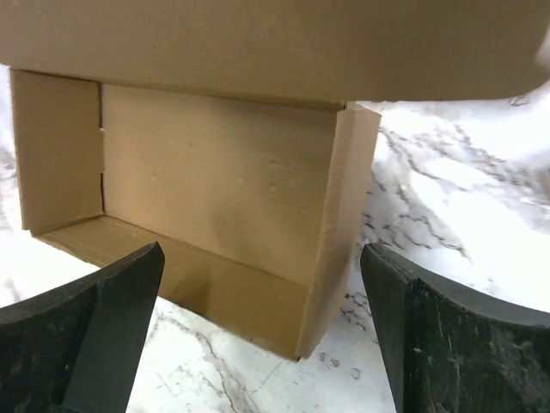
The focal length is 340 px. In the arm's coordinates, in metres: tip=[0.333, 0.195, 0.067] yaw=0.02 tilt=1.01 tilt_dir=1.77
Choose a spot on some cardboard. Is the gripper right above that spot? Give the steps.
Cardboard: pixel (247, 189)
Spot straight below the gripper: (277, 248)
Error right in the picture ≈ -0.014 m
Error up in the picture ≈ 0.030 m
Picture right, in the arm's axes = (cos(yaw), sin(yaw)) = (cos(0.02), sin(0.02)) = (1.000, 0.020)
Picture up, in the arm's axes = (-sin(yaw), cos(yaw)) = (-0.020, 1.000)
Move = error right × picture right + error up × picture up = -0.014 × (1.000, 0.020) + 0.030 × (-0.020, 1.000) = (-0.015, 0.030) m
Goal = tip + move = (0.333, 0.195) + (-0.015, 0.030) = (0.318, 0.225) m
Distance to move = √((-0.015)² + 0.030²) = 0.034 m
Lined up (within 0.02 m)? 0.034 ≥ 0.02, so no
